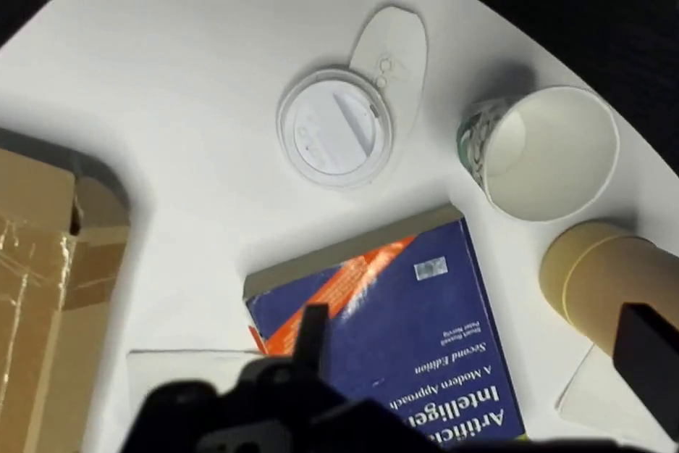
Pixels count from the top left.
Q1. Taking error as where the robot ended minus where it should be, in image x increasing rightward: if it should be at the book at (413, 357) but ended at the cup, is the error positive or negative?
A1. positive

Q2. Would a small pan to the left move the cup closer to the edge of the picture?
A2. yes

